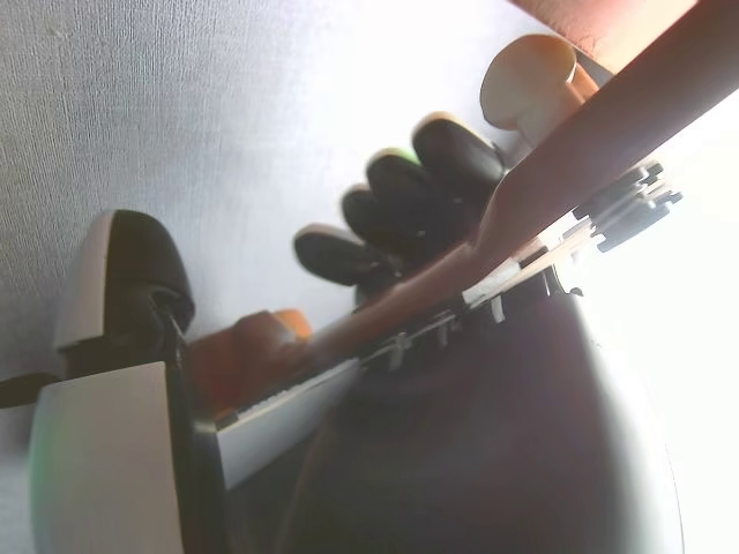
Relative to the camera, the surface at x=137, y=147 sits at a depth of 5 inches.
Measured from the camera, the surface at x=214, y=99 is 5 inches away.
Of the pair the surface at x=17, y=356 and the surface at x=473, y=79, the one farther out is the surface at x=473, y=79.
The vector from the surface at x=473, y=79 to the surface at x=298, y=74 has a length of 5 inches.
